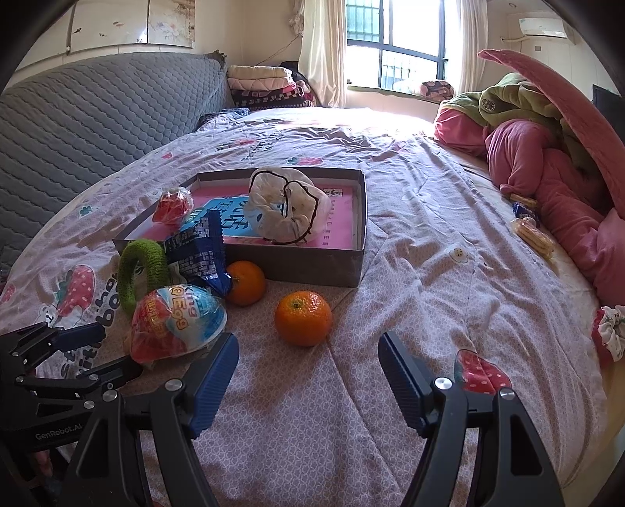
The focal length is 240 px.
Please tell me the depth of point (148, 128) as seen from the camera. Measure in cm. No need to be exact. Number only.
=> 76
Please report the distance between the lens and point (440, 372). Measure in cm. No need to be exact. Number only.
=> 13
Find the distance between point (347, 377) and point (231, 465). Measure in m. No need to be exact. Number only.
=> 0.09
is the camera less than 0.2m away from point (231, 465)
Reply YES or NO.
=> YES.
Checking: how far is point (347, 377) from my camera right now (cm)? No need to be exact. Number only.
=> 15
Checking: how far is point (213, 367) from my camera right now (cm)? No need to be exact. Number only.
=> 9
